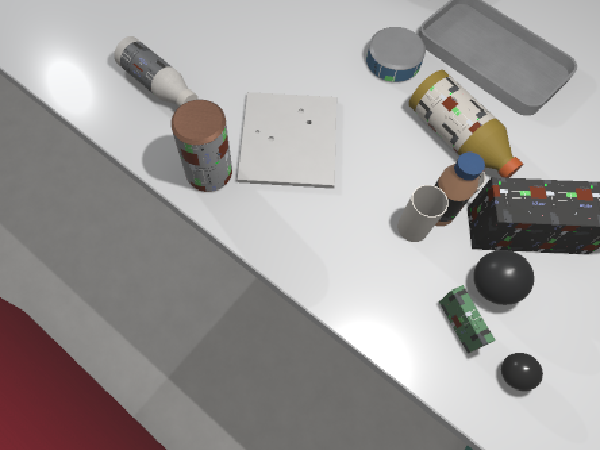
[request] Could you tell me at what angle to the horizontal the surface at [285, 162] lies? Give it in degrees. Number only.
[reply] 0
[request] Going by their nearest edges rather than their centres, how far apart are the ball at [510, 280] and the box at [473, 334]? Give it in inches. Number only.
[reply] 1.0
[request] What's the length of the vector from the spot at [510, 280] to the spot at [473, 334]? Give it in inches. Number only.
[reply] 3.0
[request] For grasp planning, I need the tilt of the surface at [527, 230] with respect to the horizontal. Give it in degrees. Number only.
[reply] 89
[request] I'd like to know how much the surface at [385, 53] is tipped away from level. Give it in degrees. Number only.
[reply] 1
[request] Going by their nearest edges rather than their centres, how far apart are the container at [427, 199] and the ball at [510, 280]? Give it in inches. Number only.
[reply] 2.7
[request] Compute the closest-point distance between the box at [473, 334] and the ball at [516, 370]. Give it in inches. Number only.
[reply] 1.0
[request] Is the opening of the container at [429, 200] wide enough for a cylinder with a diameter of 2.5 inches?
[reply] nope
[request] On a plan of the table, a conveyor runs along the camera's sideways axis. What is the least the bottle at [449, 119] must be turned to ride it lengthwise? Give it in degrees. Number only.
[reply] 53
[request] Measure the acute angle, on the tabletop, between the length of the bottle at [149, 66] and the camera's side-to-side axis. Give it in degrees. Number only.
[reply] 42
